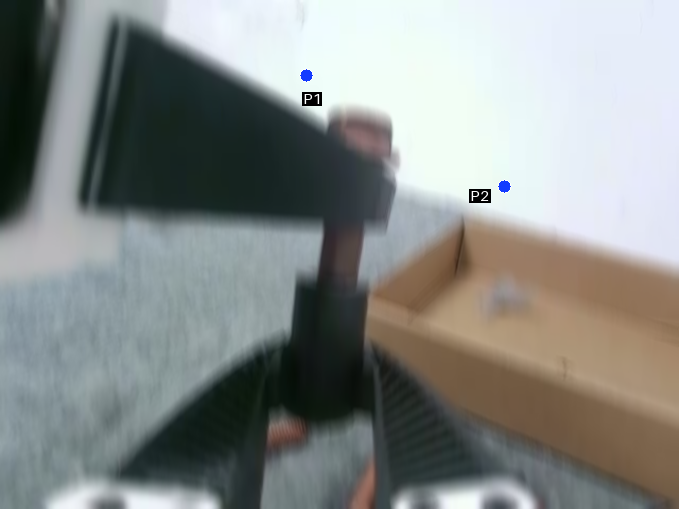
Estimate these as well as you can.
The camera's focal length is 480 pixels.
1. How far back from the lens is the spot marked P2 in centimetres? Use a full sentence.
The camera is separated from the spot marked P2 by 45.1 centimetres.
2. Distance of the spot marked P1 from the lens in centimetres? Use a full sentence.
The z-distance from the camera to the spot marked P1 is 56.8 centimetres.
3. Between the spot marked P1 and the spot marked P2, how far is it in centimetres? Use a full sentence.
In the real scene, the spot marked P2 and the spot marked P1 are separated by 27.3 centimetres, point to point.
